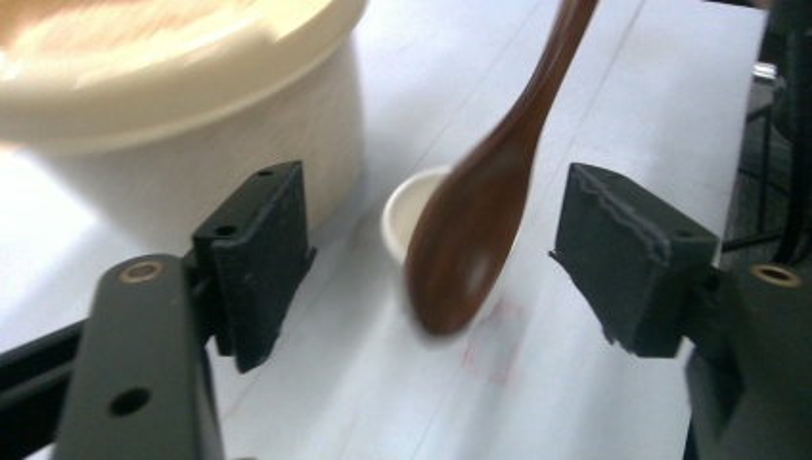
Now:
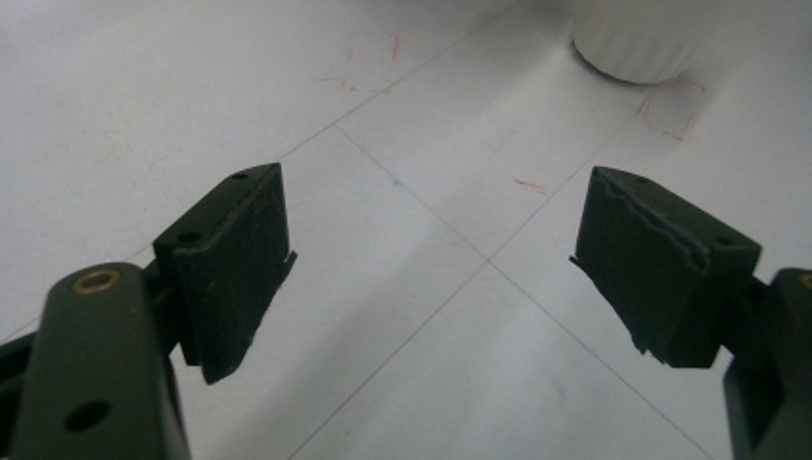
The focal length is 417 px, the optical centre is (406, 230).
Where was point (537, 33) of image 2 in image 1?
[368, 290]
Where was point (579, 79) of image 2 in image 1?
[410, 335]
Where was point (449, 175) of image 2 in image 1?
out of view
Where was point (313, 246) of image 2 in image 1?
out of view
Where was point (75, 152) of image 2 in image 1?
out of view
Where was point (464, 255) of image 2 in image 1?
out of view
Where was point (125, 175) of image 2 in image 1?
out of view
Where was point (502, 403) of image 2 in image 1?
out of view
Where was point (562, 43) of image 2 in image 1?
[391, 294]
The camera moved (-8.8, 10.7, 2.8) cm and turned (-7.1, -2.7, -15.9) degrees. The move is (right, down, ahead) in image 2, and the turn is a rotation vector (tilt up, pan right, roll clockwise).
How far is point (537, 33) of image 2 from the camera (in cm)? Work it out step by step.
Match in image 1: (368, 290)
Lens distortion: small
Without the rotation = (368, 290) rotated by (7.1, 2.7, 15.9) degrees = (380, 229)
Shift in y = 229 - 33 = 196 px
Pixels from centre = 229 - 230 = -1 px
Depth = (focal length * move down - pixels from centre * move ahead) / shift = (417 * 10.7 - (-1) * 2.8) / 196 = (4461.9 - (-2.8)) / 196 = 4464.7 / 196 = 22.8 cm
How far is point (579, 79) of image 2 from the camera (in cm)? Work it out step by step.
Match in image 1: (410, 335)
Lens distortion: small
Without the rotation = (410, 335) rotated by (7.1, 2.7, 15.9) degrees = (408, 282)
Shift in y = 282 - 79 = 203 px
Pixels from centre = 282 - 230 = 52 px
Depth = (focal length * move down - pixels from centre * move ahead) / shift = (417 * 10.7 - 52 * 2.8) / 203 = (4461.9 - 145.6) / 203 = 4316.3 / 203 = 21.3 cm
